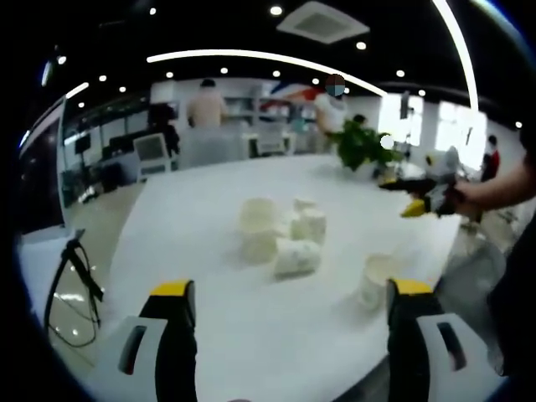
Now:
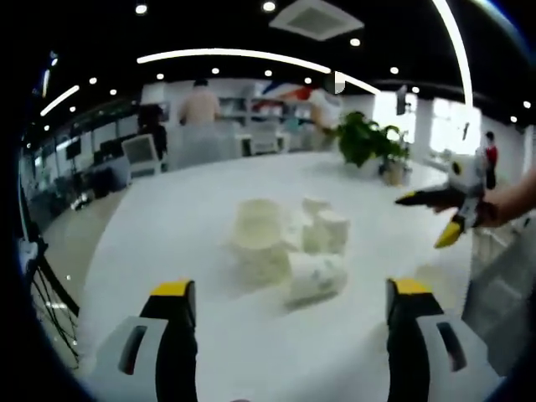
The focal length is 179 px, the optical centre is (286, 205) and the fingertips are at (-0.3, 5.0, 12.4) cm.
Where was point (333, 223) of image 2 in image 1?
[315, 218]
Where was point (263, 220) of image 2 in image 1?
[262, 215]
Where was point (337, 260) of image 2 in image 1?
[313, 245]
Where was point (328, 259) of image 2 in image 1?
[307, 244]
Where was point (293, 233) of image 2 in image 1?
[285, 225]
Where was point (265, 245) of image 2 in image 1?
[260, 233]
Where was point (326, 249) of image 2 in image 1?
[308, 237]
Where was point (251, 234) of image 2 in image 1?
[252, 224]
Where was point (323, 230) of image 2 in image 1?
[306, 223]
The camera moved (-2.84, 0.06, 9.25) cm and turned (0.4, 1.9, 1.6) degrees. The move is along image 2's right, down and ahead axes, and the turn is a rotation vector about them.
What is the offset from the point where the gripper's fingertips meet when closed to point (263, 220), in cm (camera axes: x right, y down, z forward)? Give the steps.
In image 1: (262, 215)
Lens distortion: small
Without the rotation = (262, 215) rotated by (-0.4, -1.9, -1.6) degrees = (256, 217)
Shift in x = 256 − 263 = -7 px, too small to triangulate
Depth ≈ 27.6 cm
Right of the camera = (x − centre x) × depth / focal length = (263 − 286) × 27.6 / 179 = -3.5 cm
Down from the camera = (y − centre y) × depth / focal length = (220 − 205) × 27.6 / 179 = 2.3 cm
From the fingertips = (right, down, depth) − fingertips = (-3.5, 2.3, 27.6) − (-0.3, 5.0, 12.4) = (-3.2, -2.7, 15.2) cm
Is that point where the fingertips would close? no
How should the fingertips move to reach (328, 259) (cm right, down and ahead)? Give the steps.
In image 1: (307, 244)
Lens distortion: too large to triangulate
Depth ≈ 23.2 cm
Right of the camera ≈ 5.7 cm
Down from the camera ≈ 7.3 cm
From the fingertips = (right, down, depth) − fingertips = (5.7, 7.3, 23.2) − (-0.3, 5.0, 12.4) = (6.0, 2.3, 10.8) cm
Is that point where the fingertips would close? no
